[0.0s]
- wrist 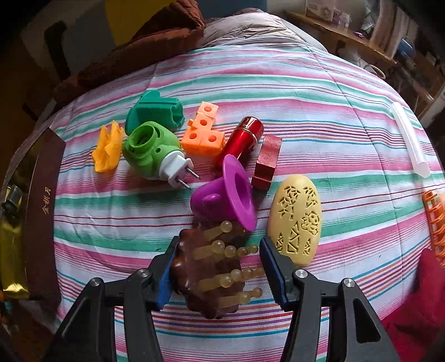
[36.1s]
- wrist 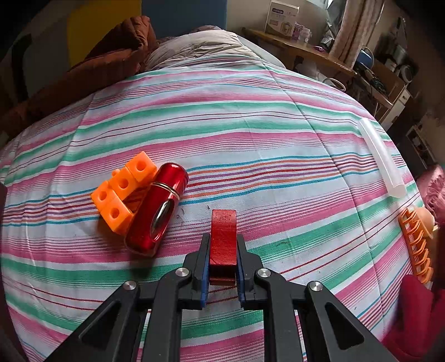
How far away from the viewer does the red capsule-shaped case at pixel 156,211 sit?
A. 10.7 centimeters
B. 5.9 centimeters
A
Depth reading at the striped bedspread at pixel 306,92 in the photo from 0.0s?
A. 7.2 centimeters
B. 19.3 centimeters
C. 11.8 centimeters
B
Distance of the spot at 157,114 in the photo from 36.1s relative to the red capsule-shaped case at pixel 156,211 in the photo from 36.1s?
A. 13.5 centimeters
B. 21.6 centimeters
A
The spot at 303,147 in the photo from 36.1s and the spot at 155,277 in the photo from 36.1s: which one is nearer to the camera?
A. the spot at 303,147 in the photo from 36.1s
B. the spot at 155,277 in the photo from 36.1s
B
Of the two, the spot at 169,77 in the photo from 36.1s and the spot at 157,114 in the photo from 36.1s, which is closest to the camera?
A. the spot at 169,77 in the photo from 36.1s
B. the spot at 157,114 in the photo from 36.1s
B
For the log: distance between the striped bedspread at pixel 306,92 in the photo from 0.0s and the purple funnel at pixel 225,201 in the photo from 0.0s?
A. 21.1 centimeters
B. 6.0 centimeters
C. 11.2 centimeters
A
